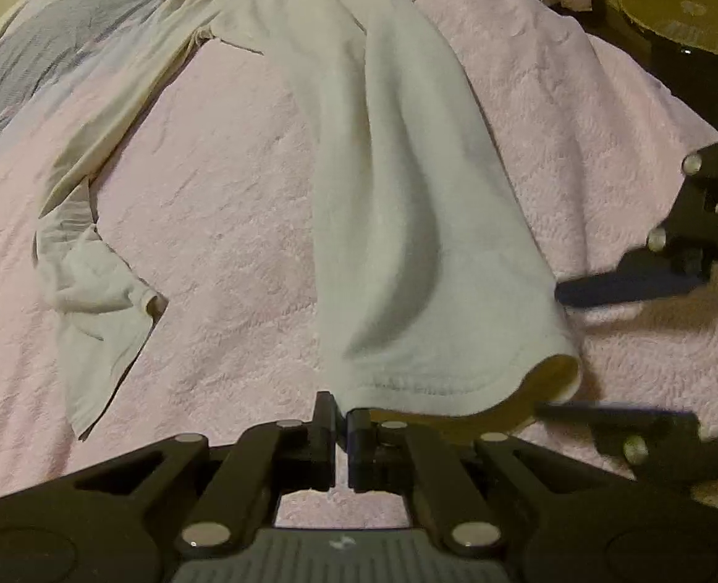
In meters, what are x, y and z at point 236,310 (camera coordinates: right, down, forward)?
(-0.069, 0.011, 0.254)

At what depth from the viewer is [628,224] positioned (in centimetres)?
18.0

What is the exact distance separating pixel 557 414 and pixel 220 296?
0.20m

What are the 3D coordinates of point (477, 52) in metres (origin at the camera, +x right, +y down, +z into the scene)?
(0.082, -0.163, 0.275)

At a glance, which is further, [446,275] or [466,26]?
[466,26]

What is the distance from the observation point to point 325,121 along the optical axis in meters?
0.28

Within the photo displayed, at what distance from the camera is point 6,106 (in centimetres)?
78.5

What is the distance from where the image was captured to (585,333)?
17.1cm

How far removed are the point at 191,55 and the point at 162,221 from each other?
27.0 cm

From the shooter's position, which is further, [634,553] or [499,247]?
[499,247]

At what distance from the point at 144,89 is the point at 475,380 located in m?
0.47

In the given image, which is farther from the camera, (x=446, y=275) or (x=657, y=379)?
(x=446, y=275)

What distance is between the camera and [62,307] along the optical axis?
0.32 meters

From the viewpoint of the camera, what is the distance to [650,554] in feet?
0.16

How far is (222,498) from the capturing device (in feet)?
0.23

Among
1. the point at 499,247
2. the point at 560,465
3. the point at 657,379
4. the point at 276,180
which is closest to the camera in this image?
the point at 560,465

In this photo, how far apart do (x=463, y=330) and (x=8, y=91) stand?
3.918ft

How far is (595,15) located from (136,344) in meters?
1.27

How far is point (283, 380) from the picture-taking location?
22.1 centimetres

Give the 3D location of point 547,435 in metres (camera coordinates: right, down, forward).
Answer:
(0.074, 0.055, 0.161)

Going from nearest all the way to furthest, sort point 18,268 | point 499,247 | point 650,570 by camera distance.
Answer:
point 650,570
point 499,247
point 18,268

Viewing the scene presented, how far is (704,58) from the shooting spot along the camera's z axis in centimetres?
43.2

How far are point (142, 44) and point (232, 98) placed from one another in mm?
375
